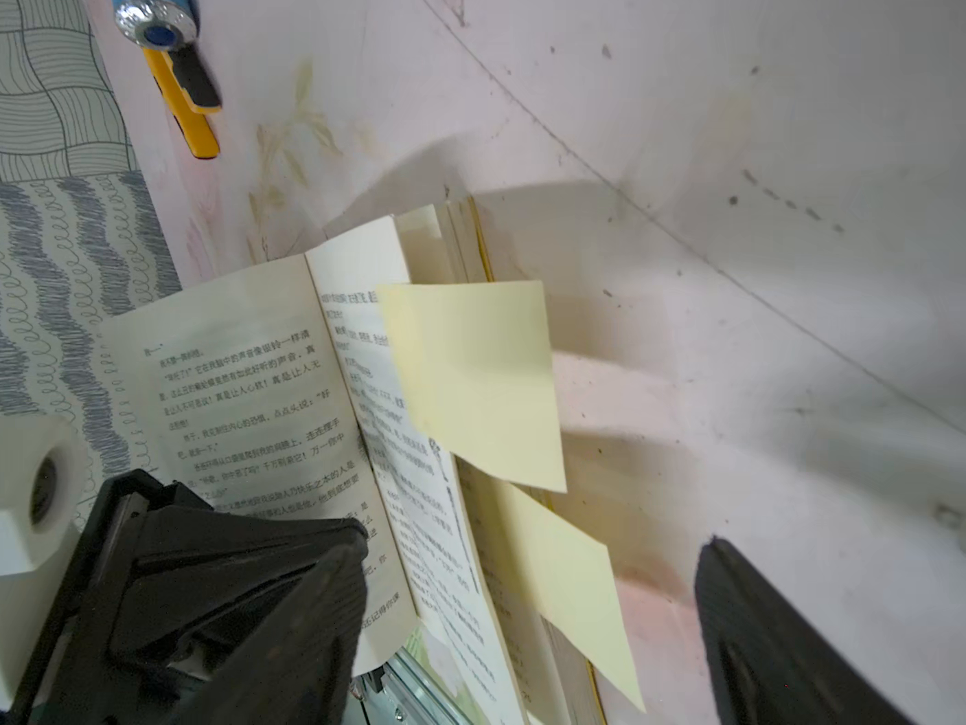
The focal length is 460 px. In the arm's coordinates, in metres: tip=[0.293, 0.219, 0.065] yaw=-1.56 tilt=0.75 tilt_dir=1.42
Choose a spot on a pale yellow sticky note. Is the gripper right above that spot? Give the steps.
Pale yellow sticky note: pixel (469, 334)
Where the gripper would land: (655, 445)
Offset right in the image ≈ -0.044 m
Offset up in the image ≈ 0.028 m
Image right, in the arm's axes = (cos(yaw), sin(yaw)) = (cos(-1.56), sin(-1.56)) = (0.011, -1.000)
Image up, in the arm's axes = (-sin(yaw), cos(yaw)) = (1.000, 0.011)
Move = offset right * image right + offset up * image up = -0.044 * (0.011, -1.000) + 0.028 * (1.000, 0.011) = (0.028, 0.044) m
Target = tip + move = (0.293, 0.219) + (0.028, 0.044) = (0.321, 0.263) m
Length of the move = sqrt(0.028^2 + 0.044^2) = 0.052 m
Lined up (within 0.02 m)? 0.052 >= 0.02, so no
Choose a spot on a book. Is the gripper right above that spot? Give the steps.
Book: pixel (291, 368)
Where the gripper would land: (655, 445)
Offset right in the image ≈ -0.181 m
Offset up in the image ≈ -0.030 m, ignoring height (the point only appears above the landing spot because of the viewpoint)
Image right, in the arm's axes = (cos(yaw), sin(yaw)) = (cos(-1.56), sin(-1.56)) = (0.011, -1.000)
Image up, in the arm's axes = (-sin(yaw), cos(yaw)) = (1.000, 0.011)
Move = offset right * image right + offset up * image up = -0.181 * (0.011, -1.000) + (-0.030) * (1.000, 0.011) = (-0.032, 0.181) m
Target = tip + move = (0.293, 0.219) + (-0.032, 0.181) = (0.261, 0.400) m
Length of the move = sqrt((-0.032)^2 + 0.181^2) = 0.184 m
Lined up (within 0.02 m)? 0.184 >= 0.02, so no
